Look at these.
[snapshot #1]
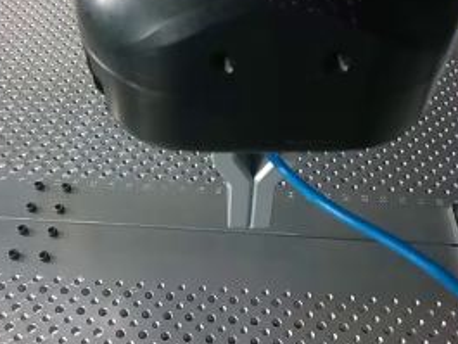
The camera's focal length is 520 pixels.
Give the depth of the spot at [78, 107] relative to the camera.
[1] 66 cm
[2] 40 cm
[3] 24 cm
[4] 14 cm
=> 1
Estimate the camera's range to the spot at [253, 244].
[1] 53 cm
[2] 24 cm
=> 1
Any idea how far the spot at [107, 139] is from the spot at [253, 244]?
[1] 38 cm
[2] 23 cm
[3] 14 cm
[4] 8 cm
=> 2
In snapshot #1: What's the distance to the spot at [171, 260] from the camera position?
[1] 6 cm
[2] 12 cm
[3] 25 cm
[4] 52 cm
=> 4
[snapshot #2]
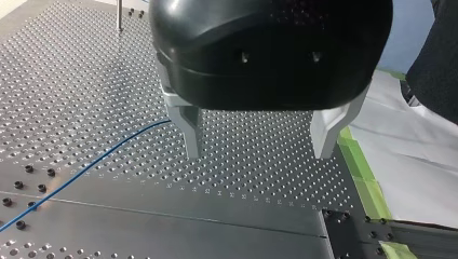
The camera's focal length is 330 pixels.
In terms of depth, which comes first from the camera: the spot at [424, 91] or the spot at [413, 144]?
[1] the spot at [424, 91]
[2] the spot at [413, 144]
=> 2
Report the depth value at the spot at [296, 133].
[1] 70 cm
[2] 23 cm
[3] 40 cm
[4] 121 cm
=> 1
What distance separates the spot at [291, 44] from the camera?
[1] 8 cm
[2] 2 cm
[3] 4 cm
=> 1
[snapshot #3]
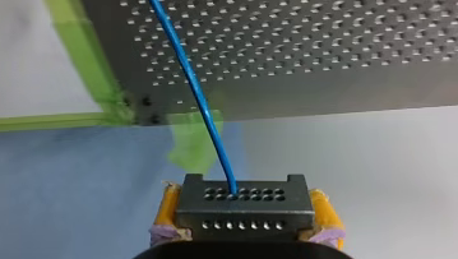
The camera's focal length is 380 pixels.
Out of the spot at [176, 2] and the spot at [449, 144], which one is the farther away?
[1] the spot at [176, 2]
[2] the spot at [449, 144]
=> 2
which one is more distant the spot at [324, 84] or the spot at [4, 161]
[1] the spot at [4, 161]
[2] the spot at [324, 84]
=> 1
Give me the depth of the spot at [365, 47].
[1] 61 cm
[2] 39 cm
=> 2
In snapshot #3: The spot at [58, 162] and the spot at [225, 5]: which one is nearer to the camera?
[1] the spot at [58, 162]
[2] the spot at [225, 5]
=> 2
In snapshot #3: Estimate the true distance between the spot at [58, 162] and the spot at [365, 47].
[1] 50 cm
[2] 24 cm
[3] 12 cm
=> 1
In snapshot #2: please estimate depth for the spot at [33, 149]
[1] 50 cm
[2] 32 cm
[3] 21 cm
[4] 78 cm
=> 1
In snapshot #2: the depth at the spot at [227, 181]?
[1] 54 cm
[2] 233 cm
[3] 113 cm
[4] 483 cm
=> 1
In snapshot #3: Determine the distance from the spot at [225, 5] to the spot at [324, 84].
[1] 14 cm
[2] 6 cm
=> 1
